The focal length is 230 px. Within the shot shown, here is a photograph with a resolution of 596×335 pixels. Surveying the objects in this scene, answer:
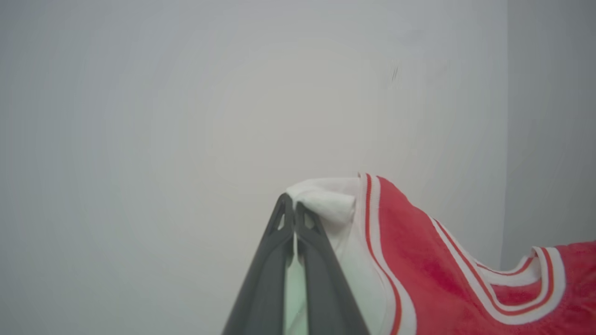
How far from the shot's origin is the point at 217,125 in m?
0.31

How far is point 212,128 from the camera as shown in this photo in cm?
31.4
